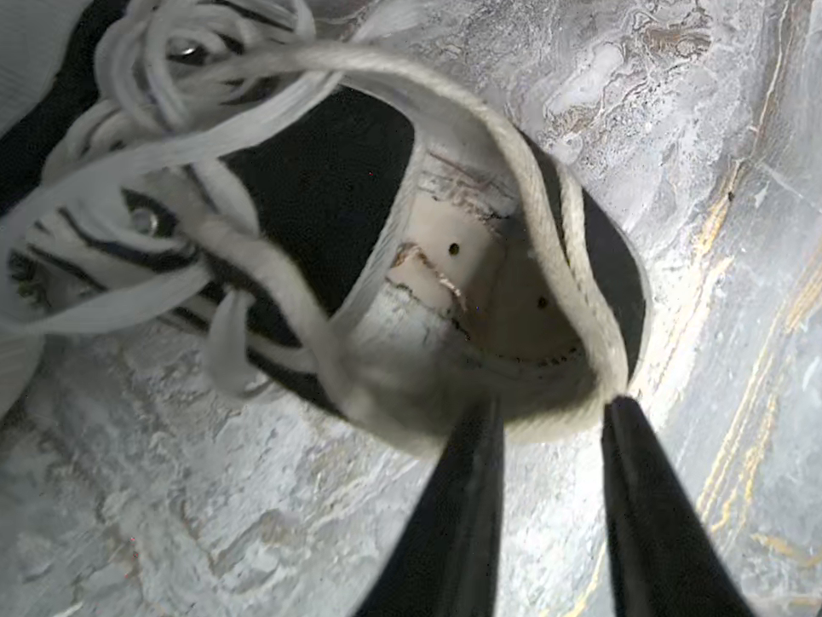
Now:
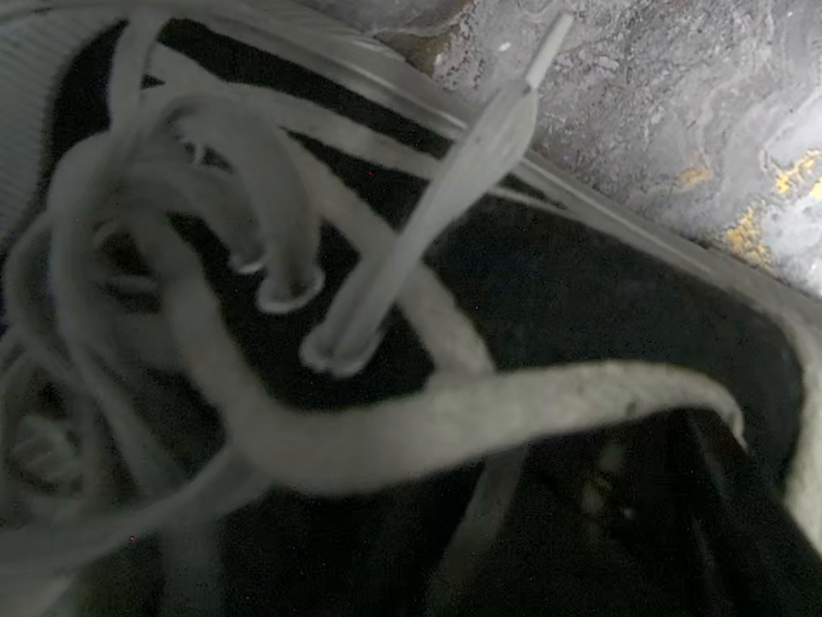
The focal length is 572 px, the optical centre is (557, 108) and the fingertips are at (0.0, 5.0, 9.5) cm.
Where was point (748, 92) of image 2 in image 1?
[537, 71]
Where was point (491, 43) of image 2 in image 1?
[378, 31]
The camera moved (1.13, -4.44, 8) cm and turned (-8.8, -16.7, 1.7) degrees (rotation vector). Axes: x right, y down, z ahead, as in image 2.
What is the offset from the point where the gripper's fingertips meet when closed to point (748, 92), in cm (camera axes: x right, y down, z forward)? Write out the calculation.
Same point in image 1: (537, 71)
Lens distortion: small
Without the rotation = (537, 71) rotated by (8.8, 16.7, -1.7) degrees = (706, -24)
Parallax in y = -24 - 92 = -116 px
Pixels from centre = -24 - 108 = -132 px
Depth = (focal length * move down - pixels from centre * move ahead) / parallax = (572 * (-4.44) - (-132) * 8) / (-116) = (-2539.68 - (-1056)) / (-116) = -1483.68 / (-116) = 12.8 cm
Right of the camera = (x - centre x) * depth / focal length = (748 - 557) * 12.8 / 572 = 4.3 cm
Down from the camera = (y - centre y) * depth / focal length = (92 - 108) * 12.8 / 572 = -0.4 cm
Offset = (right, down, depth) - fingertips = (4.3, -0.4, 12.8) - (0.0, 5.0, 9.5) = (4.3, -5.4, 3.3) cm
Would closing now pinch that exact spot? no
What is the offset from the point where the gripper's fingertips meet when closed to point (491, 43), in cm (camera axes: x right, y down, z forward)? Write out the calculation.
Same point in image 1: (378, 31)
Lens distortion: small
Without the rotation = (378, 31) rotated by (8.8, 16.7, -1.7) degrees = (544, -53)
Parallax in y = -53 - 43 = -96 px
Pixels from centre = -53 - 108 = -161 px
Depth = (focal length * move down - pixels from centre * move ahead) / parallax = (572 * (-4.44) - (-161) * 8) / (-96) = (-2539.68 - (-1288)) / (-96) = -1251.68 / (-96) = 13.0 cm
Right of the camera = (x - centre x) * depth / focal length = (491 - 557) * 13.0 / 572 = -1.5 cm
Down from the camera = (y - centre y) * depth / focal length = (43 - 108) * 13.0 / 572 = -1.5 cm
Offset = (right, down, depth) - fingertips = (-1.5, -1.5, 13.0) - (0.0, 5.0, 9.5) = (-1.5, -6.5, 3.5) cm
Would closing now pinch that exact spot? no
